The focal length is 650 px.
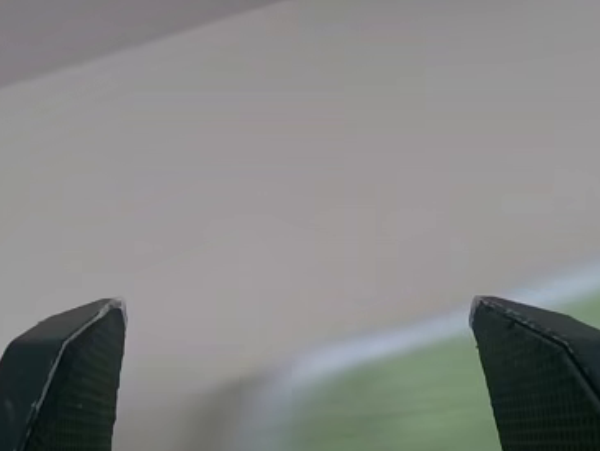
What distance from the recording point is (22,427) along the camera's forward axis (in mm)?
61

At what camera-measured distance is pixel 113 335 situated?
0.094m

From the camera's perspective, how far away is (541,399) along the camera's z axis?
0.267 feet

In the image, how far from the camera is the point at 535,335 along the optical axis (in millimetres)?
83

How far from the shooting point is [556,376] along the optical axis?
0.077 meters

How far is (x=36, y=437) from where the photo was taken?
0.062 metres
